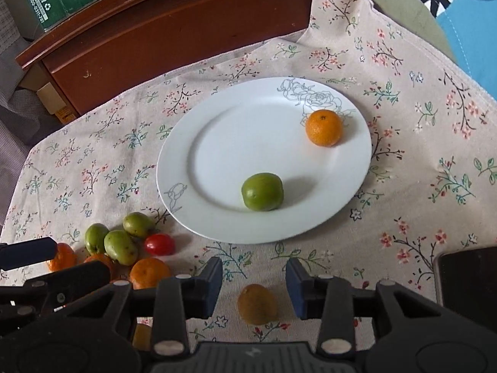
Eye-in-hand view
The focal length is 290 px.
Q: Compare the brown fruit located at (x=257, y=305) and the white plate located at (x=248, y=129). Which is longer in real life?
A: The white plate.
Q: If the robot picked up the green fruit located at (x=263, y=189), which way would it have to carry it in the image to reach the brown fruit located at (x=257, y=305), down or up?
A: Down.
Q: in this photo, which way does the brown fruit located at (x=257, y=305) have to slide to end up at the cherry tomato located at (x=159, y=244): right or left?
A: Left.
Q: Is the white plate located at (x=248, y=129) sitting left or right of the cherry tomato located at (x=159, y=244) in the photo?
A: Right.
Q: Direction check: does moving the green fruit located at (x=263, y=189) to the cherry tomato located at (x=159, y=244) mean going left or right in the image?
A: Left.
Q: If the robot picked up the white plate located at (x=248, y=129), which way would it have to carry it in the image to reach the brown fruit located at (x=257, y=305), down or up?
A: Down.
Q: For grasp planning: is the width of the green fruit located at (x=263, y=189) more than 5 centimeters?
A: No.
